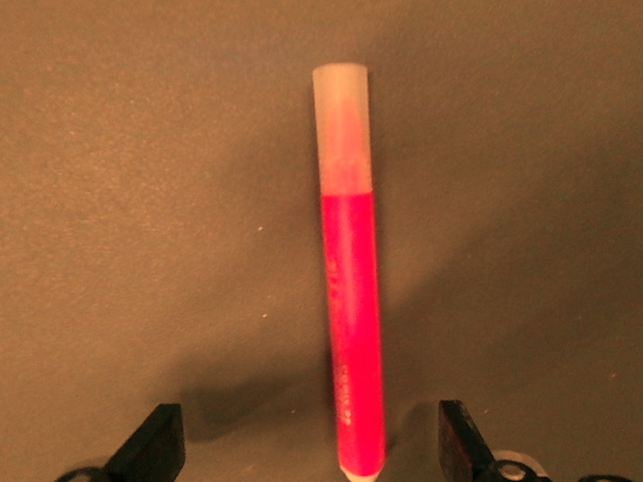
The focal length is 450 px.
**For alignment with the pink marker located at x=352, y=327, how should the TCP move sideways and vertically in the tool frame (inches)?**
0.5 to the right, then 1.8 up

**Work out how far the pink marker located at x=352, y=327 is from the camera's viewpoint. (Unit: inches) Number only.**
5.4

